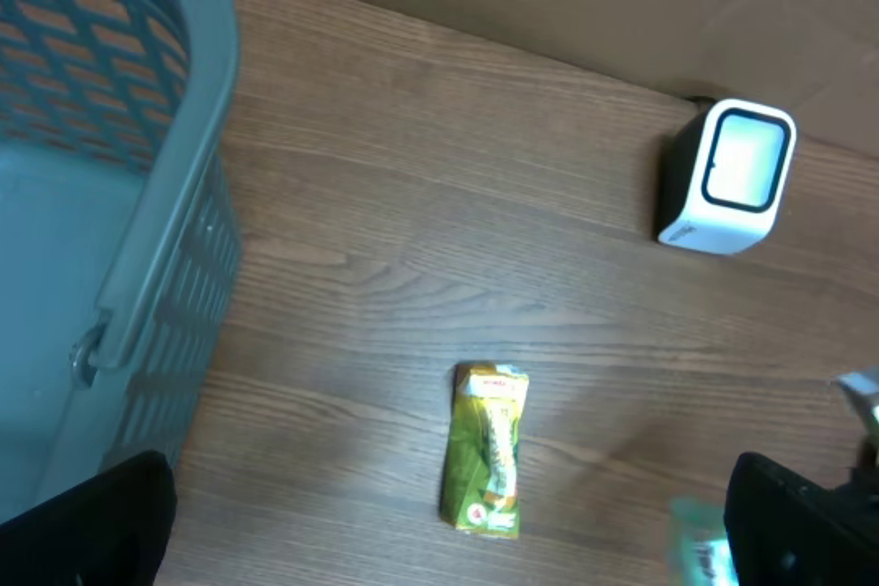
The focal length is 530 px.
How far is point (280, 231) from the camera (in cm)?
46.7
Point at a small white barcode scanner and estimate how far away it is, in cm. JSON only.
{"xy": [726, 157], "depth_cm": 46.5}
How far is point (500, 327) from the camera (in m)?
0.48
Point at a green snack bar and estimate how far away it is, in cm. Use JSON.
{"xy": [481, 474], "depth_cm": 42.0}
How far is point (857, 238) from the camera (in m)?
0.56
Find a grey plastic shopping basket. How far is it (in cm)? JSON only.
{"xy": [78, 244], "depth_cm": 42.3}
